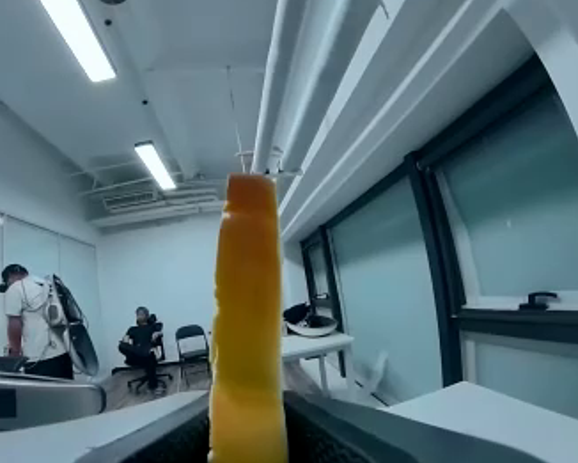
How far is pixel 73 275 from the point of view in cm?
322.5

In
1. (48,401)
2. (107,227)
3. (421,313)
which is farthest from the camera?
(107,227)

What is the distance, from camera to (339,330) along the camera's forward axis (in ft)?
8.971

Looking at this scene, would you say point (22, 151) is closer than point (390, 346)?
No

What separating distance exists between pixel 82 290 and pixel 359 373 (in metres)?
4.088

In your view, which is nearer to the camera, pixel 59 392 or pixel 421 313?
pixel 59 392

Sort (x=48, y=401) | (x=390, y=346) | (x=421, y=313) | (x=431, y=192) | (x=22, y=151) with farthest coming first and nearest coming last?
(x=22, y=151)
(x=390, y=346)
(x=421, y=313)
(x=431, y=192)
(x=48, y=401)

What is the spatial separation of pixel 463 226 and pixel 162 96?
2.812 meters

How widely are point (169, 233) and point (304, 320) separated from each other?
11.096 feet

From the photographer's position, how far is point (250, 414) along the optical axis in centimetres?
7.4

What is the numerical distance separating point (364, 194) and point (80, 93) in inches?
113.98

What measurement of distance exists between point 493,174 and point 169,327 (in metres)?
4.557

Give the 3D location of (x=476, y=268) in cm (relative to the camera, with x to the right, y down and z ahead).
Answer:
(88.2, 15.1, 115.5)

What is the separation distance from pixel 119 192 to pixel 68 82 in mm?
2137

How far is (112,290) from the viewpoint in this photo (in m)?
4.035

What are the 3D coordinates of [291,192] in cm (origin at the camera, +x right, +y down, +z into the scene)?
(2.7, -36.2, 250.9)

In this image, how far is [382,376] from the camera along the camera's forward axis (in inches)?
79.82

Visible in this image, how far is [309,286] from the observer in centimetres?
370.9

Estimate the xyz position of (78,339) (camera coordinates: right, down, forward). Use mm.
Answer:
(-1615, 808, 1594)

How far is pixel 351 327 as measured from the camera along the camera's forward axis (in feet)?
8.491

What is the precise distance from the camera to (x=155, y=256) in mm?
4331

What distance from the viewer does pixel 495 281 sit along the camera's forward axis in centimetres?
104.8

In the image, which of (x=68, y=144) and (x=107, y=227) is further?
(x=107, y=227)
